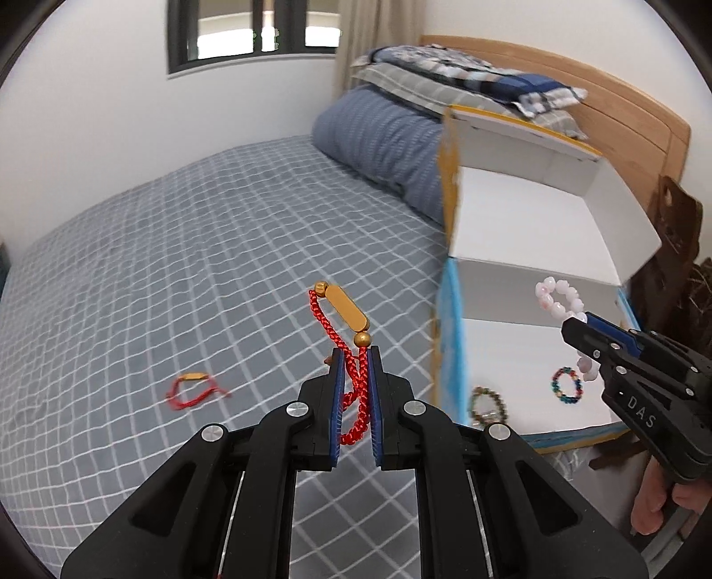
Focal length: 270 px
which one is more distant the checked bedspread at (178, 267) or the point at (522, 371)
Format: JSON
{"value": "checked bedspread at (178, 267)"}
How far into the scene is the point at (386, 369), counting from the camera, in centimeters? Format: JSON
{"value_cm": 34.8}
depth from camera for the point at (483, 216)
(in centimeters) Format: JSON
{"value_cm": 36.7}
I'd like the distance from the camera to the point at (289, 380). (in centimeters) Format: JSON
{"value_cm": 33.1}
distance from the checked bedspread at (178, 267) to the point at (119, 269), in centimeters? Format: JSON
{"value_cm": 20.4}
The point at (143, 187) is how far from the camera, in centimeters? Format: JSON
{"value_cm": 72.1}
please estimate depth for the point at (119, 269)
(in centimeters) Format: JSON
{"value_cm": 49.3}
Checking: how far is the point at (404, 299) from my camera right now, in centimeters? Format: JSON
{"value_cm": 44.1}
